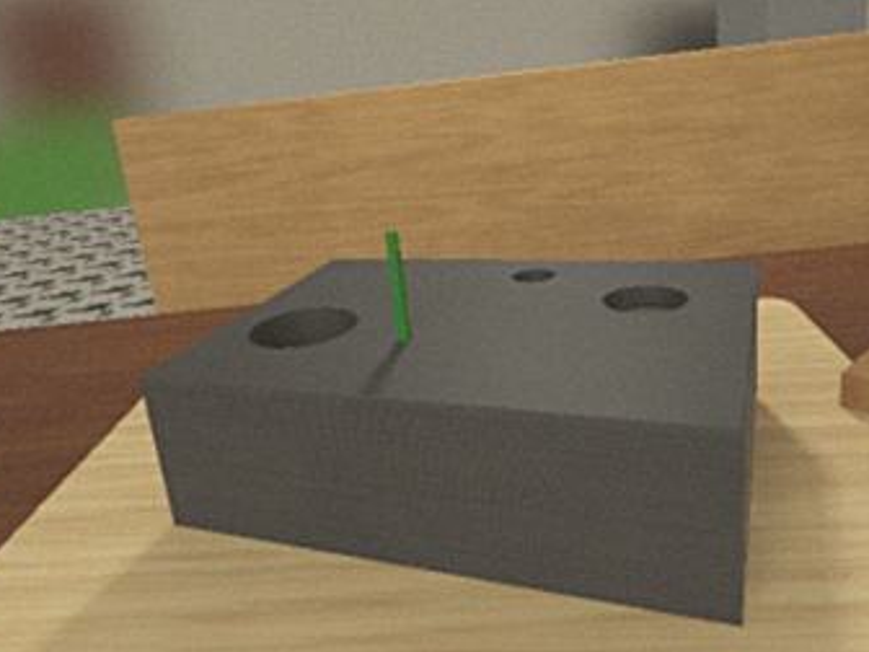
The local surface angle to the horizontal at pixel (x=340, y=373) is 0°.
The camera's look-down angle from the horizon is 21°.
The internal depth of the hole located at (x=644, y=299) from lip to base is 0.7 cm.
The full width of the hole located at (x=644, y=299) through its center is 2.9 cm.
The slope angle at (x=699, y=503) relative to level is 90°.
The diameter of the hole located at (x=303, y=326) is 4.1 cm.
